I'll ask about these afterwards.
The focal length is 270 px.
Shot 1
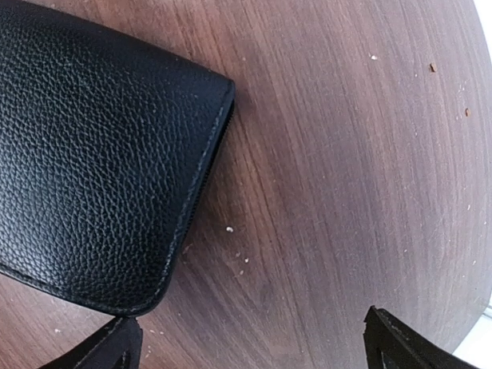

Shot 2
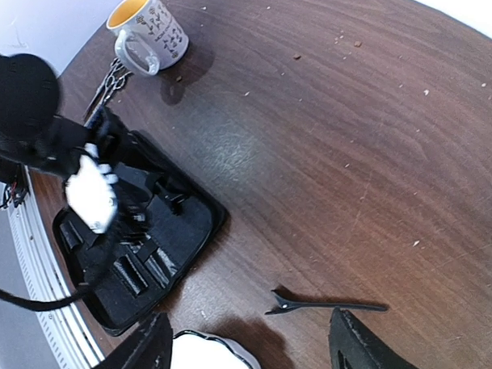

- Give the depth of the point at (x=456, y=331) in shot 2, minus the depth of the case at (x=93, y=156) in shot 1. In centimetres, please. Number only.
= 10.0
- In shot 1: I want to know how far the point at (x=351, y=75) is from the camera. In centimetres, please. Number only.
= 15.8
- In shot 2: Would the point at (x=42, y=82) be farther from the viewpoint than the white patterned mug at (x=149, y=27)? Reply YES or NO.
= NO
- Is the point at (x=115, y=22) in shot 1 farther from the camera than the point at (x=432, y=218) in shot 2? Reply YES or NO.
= NO
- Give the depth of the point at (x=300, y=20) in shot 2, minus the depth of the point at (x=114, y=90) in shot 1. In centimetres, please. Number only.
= 26.8
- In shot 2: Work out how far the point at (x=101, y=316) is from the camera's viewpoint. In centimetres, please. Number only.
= 27.8
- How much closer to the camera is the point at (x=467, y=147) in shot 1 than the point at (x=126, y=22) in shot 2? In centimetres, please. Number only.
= 8.1
